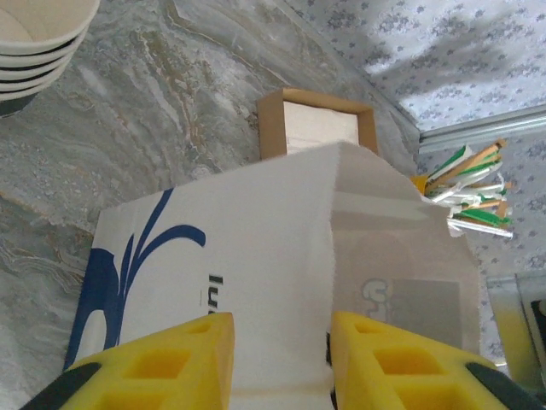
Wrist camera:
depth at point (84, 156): 32.1 centimeters
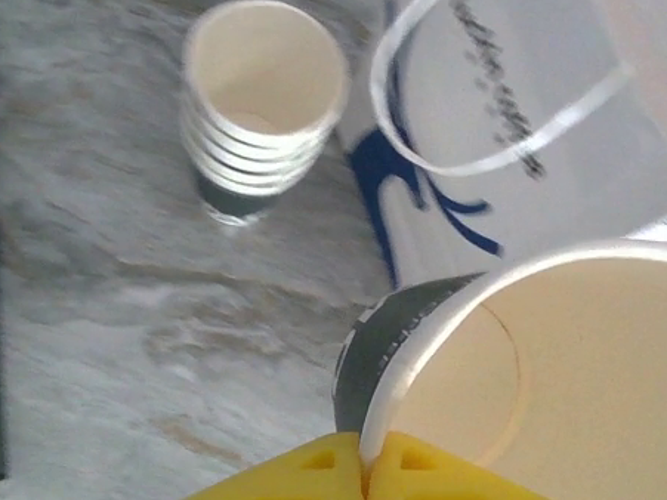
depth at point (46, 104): 46.7 centimeters
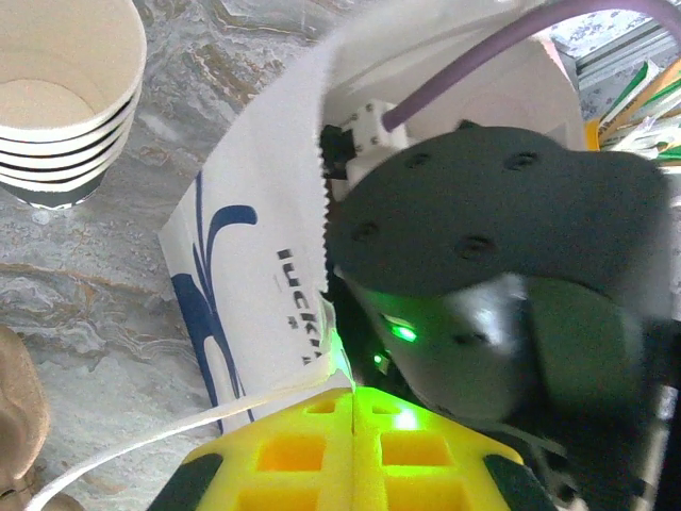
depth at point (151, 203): 33.9 centimeters
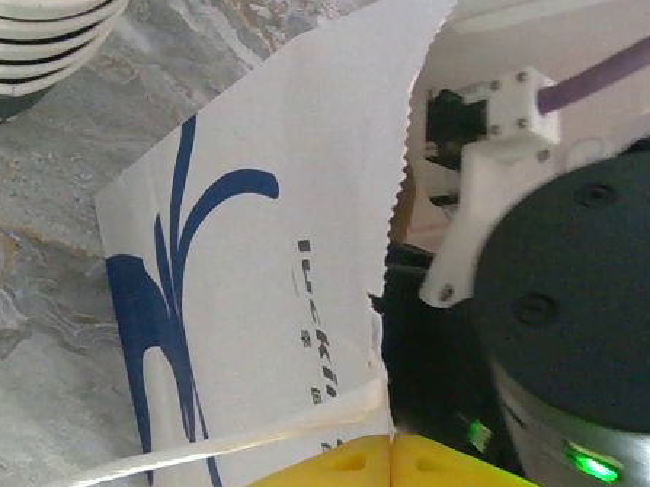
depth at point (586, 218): 9.2 centimeters
